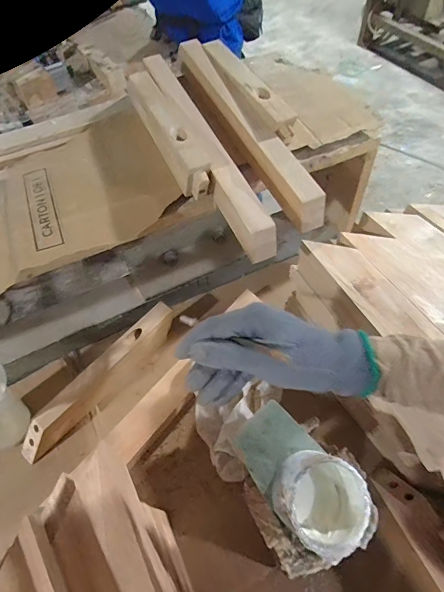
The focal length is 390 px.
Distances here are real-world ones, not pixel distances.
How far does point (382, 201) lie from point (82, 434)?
190.8 centimetres

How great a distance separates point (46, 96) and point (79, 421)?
0.915m

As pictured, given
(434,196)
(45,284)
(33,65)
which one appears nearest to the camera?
(33,65)

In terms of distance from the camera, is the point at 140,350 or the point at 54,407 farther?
the point at 140,350

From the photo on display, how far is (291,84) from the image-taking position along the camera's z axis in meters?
0.657

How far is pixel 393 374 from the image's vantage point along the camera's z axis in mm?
276

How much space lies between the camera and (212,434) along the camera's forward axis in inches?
22.82

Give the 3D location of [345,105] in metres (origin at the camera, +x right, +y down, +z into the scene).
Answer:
(0.194, -0.299, 0.610)

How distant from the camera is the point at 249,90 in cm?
53.5

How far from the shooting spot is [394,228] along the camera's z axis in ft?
1.665

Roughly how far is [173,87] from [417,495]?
643 millimetres

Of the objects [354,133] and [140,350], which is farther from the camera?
[140,350]

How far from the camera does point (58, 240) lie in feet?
1.538

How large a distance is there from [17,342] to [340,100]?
66.7 cm

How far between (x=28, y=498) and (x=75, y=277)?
122.9 centimetres

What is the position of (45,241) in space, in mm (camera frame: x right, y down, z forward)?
(-213, -65, 467)

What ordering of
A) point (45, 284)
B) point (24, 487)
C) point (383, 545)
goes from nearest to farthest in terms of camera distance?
point (383, 545) < point (24, 487) < point (45, 284)

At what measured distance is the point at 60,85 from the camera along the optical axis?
1.098m

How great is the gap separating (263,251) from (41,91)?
971mm

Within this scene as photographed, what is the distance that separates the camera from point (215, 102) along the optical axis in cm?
57.0

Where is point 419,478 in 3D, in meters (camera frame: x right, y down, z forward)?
(0.257, 0.237, 0.505)

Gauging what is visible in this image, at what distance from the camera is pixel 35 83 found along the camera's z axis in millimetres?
1035

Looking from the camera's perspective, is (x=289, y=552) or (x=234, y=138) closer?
(x=289, y=552)
